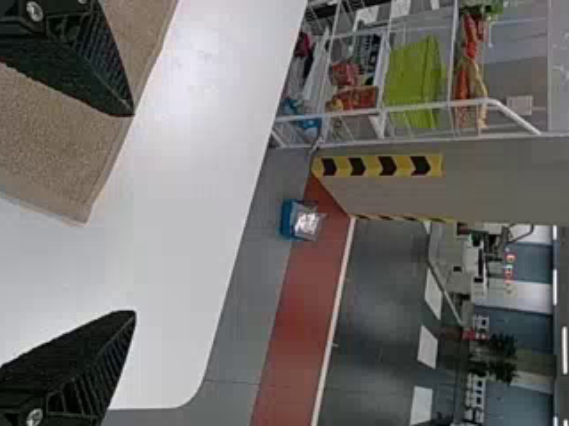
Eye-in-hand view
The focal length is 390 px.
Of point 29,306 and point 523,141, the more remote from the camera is point 523,141.
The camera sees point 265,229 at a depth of 2.08m.
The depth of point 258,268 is 2.03m.
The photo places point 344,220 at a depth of 3.07m.
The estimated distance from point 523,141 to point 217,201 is 1.96m.
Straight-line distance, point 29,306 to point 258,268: 1.73m.
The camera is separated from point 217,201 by 0.51m.
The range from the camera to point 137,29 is 0.40m.
